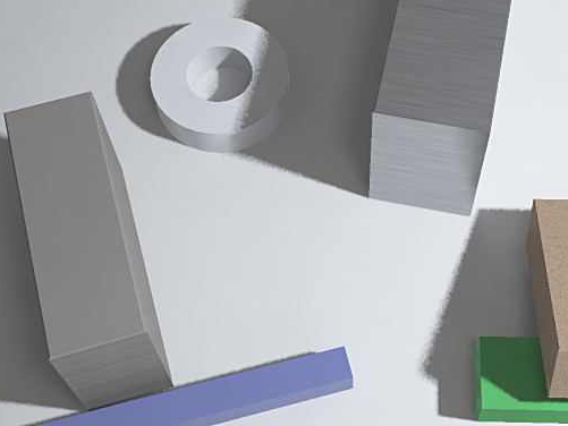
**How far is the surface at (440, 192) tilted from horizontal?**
90 degrees

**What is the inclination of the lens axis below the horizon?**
65 degrees

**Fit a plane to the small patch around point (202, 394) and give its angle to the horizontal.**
0 degrees

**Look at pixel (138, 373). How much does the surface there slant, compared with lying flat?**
90 degrees

